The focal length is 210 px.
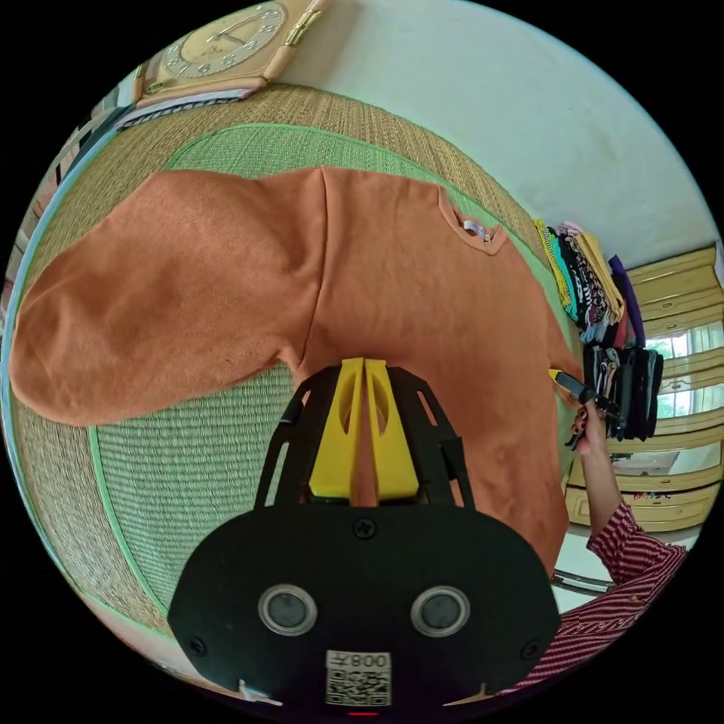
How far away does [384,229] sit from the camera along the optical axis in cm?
18.7

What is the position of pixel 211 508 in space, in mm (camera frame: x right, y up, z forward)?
(-116, -105, 115)

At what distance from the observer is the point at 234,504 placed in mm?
123

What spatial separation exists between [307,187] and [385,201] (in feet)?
0.282

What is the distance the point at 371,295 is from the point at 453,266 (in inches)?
5.26

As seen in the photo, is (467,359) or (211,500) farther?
(467,359)

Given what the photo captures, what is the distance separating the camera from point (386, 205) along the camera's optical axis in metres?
0.188

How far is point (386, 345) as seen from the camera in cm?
17.9

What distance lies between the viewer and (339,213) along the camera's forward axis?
0.527 ft

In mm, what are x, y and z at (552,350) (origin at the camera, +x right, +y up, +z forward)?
(417, 42, 356)

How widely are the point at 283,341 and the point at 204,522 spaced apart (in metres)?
0.156

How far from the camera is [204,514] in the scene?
0.111 meters

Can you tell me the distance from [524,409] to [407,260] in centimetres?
27.9

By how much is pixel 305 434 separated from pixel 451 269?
244 mm

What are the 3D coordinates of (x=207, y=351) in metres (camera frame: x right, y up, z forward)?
(-0.103, 0.012, 0.117)

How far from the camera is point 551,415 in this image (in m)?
0.318

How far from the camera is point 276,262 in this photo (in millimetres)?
138

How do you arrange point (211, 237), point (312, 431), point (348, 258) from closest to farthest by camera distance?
point (312, 431) < point (211, 237) < point (348, 258)

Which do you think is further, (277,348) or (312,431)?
(277,348)

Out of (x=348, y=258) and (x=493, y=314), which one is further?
(x=493, y=314)

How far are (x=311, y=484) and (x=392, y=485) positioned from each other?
0.027 meters

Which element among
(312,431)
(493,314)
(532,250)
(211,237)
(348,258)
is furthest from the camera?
(532,250)

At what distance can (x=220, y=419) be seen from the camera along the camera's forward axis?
12.9cm
